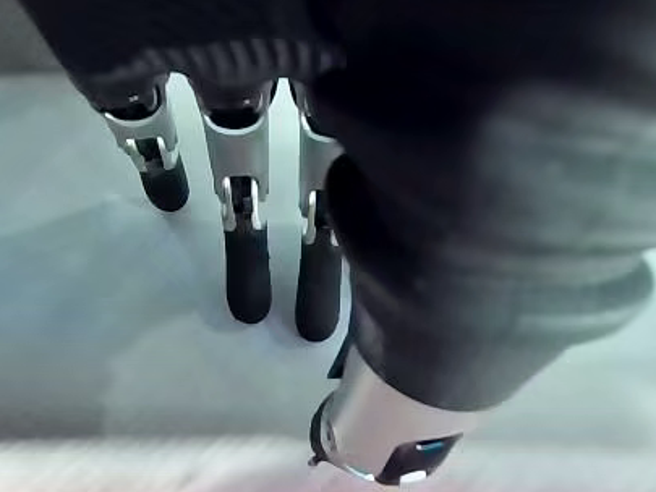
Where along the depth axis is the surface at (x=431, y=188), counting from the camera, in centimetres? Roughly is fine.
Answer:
6
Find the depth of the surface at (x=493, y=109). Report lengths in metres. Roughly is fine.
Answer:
0.05
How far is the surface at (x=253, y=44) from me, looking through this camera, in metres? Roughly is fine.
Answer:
0.07
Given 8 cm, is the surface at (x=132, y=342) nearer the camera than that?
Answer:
no
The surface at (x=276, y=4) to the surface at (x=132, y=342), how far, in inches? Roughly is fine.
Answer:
4
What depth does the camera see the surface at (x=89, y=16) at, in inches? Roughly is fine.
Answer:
3
